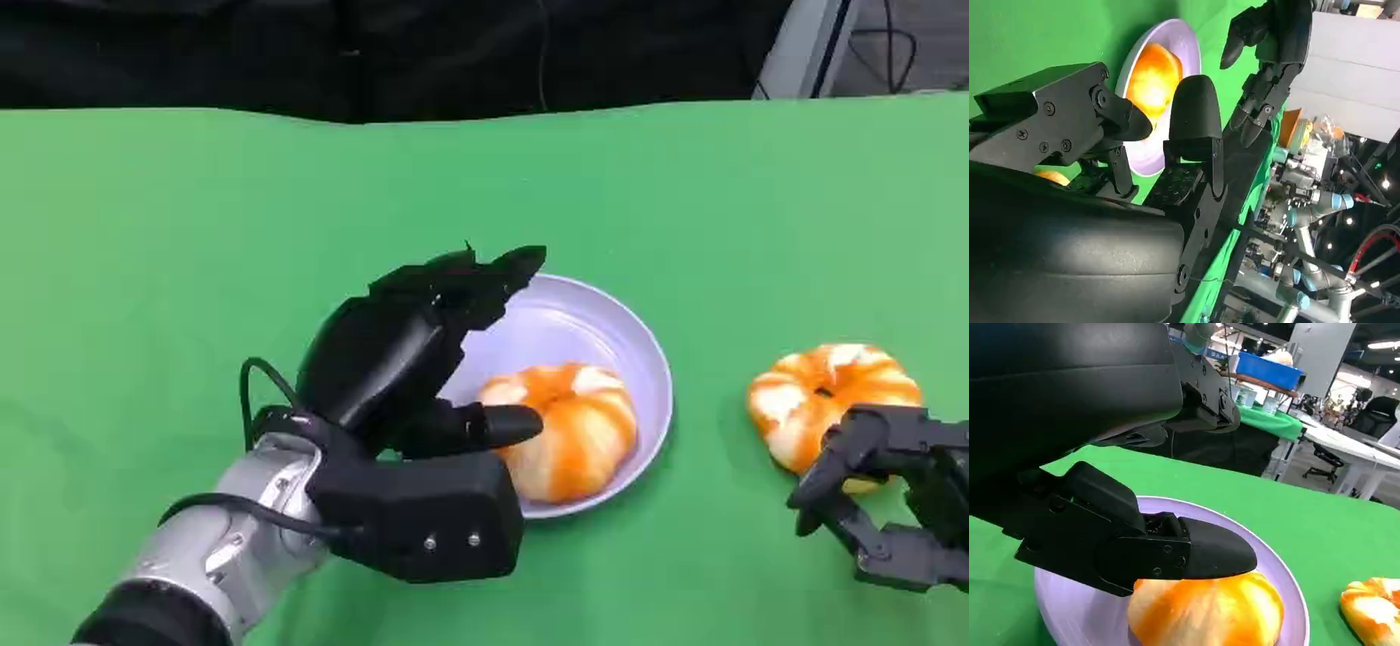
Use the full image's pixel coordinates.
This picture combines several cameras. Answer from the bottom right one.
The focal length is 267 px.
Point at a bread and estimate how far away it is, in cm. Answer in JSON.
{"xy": [1205, 612], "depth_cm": 14.1}
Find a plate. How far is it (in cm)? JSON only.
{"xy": [1291, 582], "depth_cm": 22.0}
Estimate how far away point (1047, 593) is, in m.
0.15
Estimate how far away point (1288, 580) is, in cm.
22.3
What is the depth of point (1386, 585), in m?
0.25
